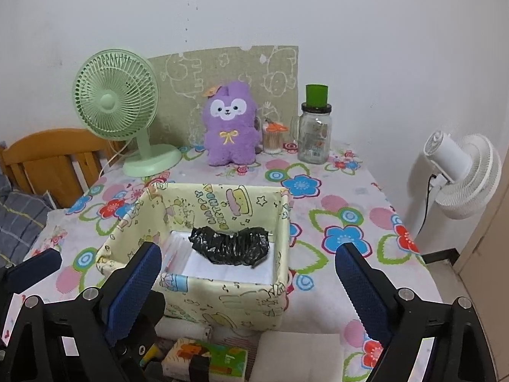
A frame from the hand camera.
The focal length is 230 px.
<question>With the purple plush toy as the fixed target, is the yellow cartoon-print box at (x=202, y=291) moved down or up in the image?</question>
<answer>up</answer>
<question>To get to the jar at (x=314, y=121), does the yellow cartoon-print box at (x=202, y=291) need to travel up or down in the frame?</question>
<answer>up</answer>
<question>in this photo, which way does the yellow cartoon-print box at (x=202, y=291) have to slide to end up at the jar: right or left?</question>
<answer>right</answer>
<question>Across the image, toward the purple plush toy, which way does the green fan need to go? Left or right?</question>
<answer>right</answer>
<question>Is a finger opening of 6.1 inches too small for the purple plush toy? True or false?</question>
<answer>false</answer>
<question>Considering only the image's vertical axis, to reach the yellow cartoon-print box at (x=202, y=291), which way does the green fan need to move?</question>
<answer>down</answer>
